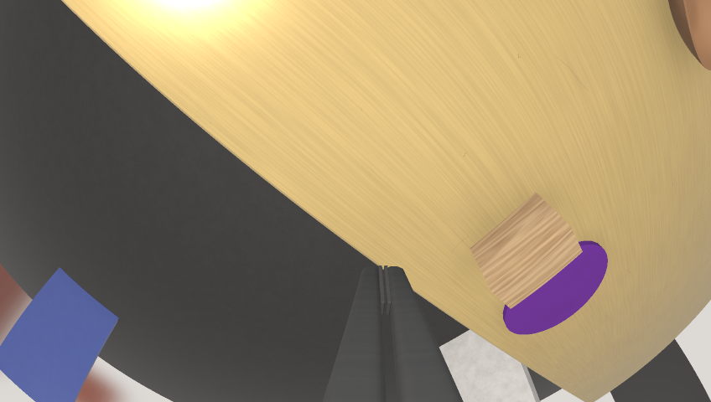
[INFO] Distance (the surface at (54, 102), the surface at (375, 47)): 1.762 metres
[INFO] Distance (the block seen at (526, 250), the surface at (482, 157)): 0.043 metres
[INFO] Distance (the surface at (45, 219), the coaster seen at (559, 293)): 2.523 metres
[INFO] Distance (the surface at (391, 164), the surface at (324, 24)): 0.058 metres
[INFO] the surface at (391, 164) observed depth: 0.109 metres
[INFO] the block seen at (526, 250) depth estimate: 0.103 metres
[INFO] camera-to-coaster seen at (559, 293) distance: 0.149 metres
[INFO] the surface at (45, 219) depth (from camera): 1.153 metres
